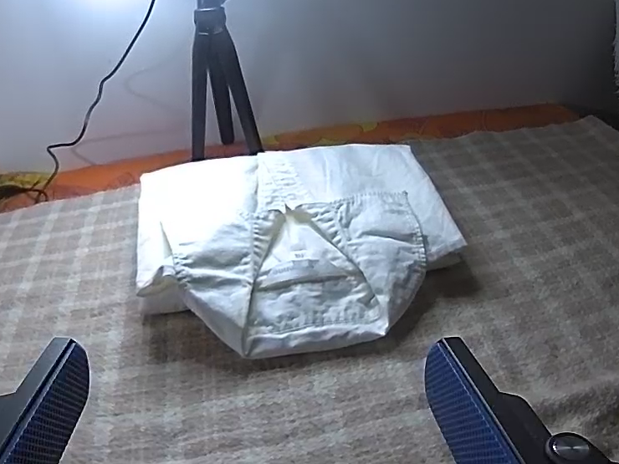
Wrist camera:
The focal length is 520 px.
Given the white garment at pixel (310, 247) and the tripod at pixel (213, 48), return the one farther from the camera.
Of the pair the white garment at pixel (310, 247) and the tripod at pixel (213, 48), the one farther out is the tripod.
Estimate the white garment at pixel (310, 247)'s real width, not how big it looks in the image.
To fit around the white garment at pixel (310, 247), the fingers should spread 236 mm.
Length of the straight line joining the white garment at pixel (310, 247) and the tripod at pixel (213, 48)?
Taking depth into account, the white garment at pixel (310, 247) and the tripod at pixel (213, 48) are 238 mm apart.
